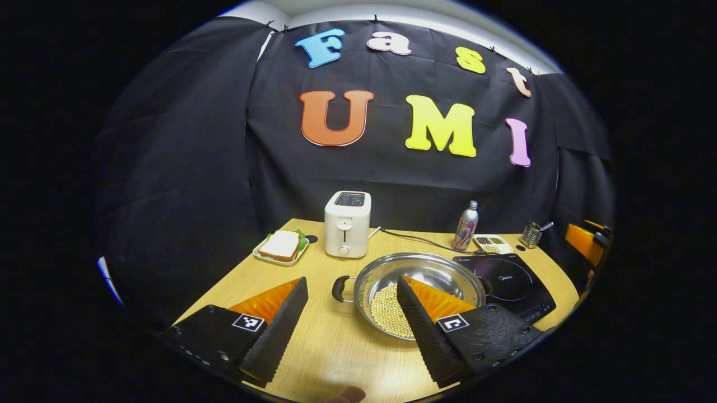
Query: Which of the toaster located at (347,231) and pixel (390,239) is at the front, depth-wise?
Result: toaster located at (347,231)
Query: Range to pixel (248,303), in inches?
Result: 3.4
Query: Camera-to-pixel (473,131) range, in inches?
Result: 24.5
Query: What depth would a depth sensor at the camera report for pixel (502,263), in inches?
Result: 13.9
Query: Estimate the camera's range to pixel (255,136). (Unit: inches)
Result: 25.5
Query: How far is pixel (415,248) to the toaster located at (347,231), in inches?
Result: 9.8
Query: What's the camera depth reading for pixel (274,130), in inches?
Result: 25.4
